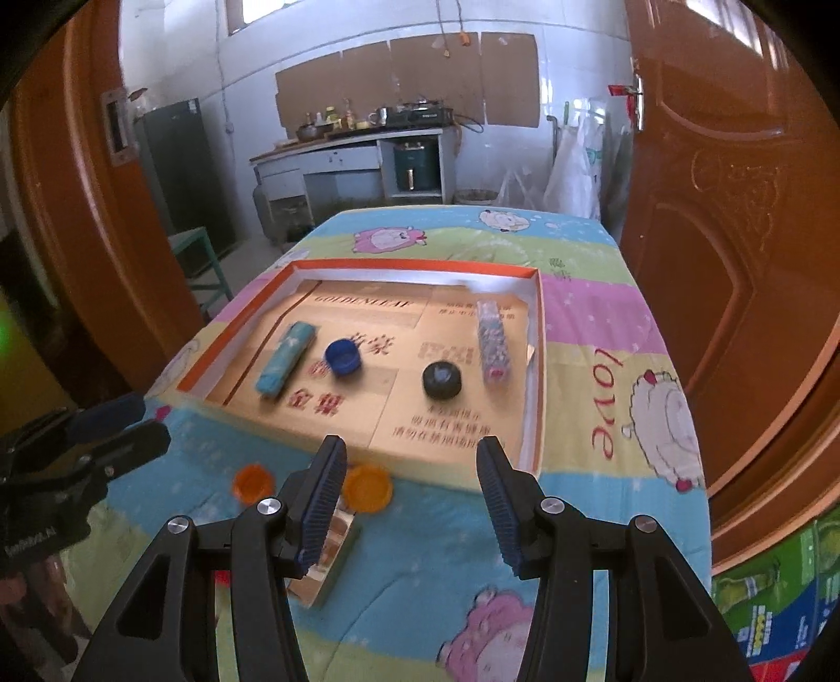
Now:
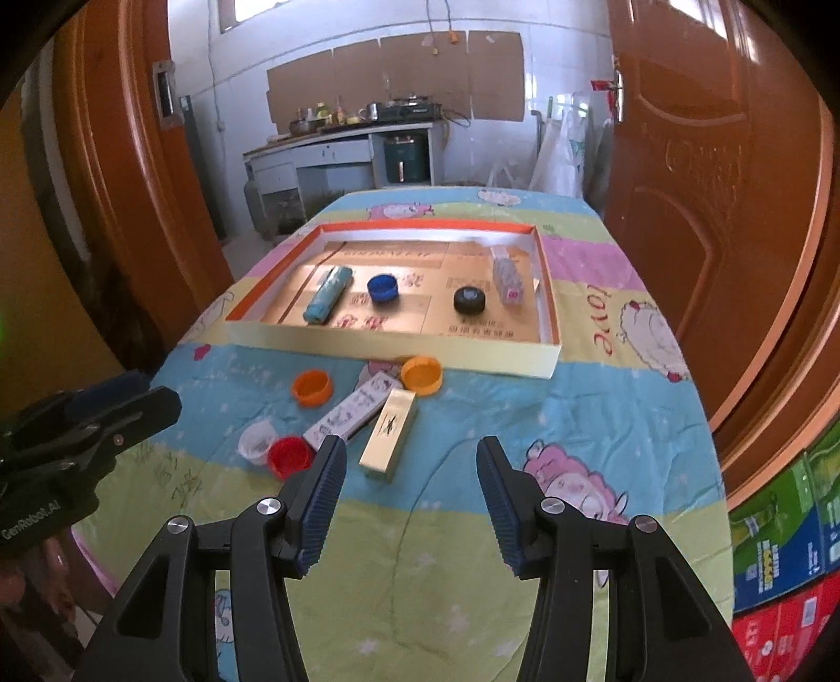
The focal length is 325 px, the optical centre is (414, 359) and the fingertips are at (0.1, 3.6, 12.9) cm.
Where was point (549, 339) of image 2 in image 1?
[532, 441]
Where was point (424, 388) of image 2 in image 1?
[369, 503]
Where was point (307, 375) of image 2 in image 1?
[249, 470]
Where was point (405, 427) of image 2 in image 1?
[341, 555]
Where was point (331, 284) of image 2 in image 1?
[288, 347]
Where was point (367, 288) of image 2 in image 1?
[325, 356]
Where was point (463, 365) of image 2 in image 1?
[420, 476]
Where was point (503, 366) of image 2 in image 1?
[468, 482]
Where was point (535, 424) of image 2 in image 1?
[492, 565]
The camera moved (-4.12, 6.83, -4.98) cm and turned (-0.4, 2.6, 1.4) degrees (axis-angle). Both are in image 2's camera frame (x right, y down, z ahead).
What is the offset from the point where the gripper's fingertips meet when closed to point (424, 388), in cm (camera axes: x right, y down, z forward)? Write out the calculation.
Match in image 1: (369, 503)
Lens distortion: too large to triangulate
Depth: about 22.7 cm
Right of the camera = (x - centre x) * depth / focal length = (424 - 414) * 22.7 / 325 = 0.7 cm
Down from the camera = (y - centre y) * depth / focal length = (388 - 359) * 22.7 / 325 = 2.0 cm
From the fingertips = (right, down, depth) - fingertips = (0.7, 2.0, 22.7) - (0.1, 3.6, 12.9) = (0.6, -1.6, 9.8) cm
Would closing now pinch that exact spot? no
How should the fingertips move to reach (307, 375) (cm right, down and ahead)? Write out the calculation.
Match in image 1: (249, 470)
Lens distortion: too large to triangulate
Depth: about 24.4 cm
Right of the camera: about -8.4 cm
Down from the camera: about 1.3 cm
From the fingertips = (right, down, depth) - fingertips = (-8.4, 1.3, 24.4) - (0.1, 3.6, 12.9) = (-8.5, -2.3, 11.5) cm
Would closing now pinch that exact spot? no
